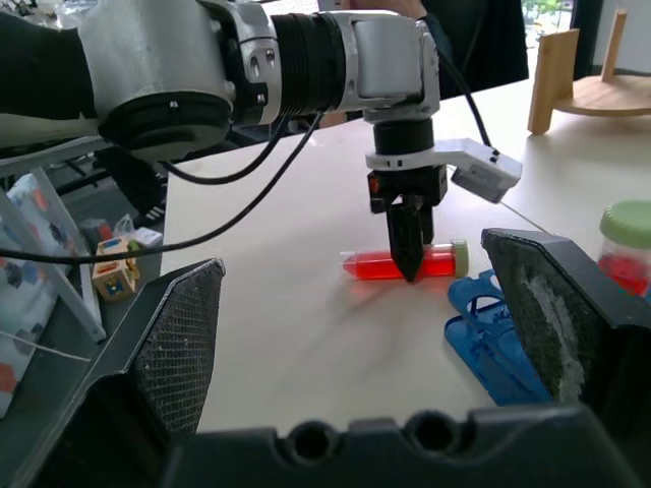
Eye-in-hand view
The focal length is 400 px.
Question: The surface at (178, 93) and the surface at (309, 58): how much farther off is the second one (centimetres)?
Answer: 4.3 centimeters

Question: Of the surface at (547, 325) and the surface at (418, 75), which one is farther from the camera?
Answer: the surface at (418, 75)

Question: Which sits in front relative to the camera, the surface at (154, 59) or the surface at (171, 201)?
Answer: the surface at (154, 59)

Question: Report the depth value at the surface at (560, 432). (in centimetres)
Answer: 4.2 centimeters

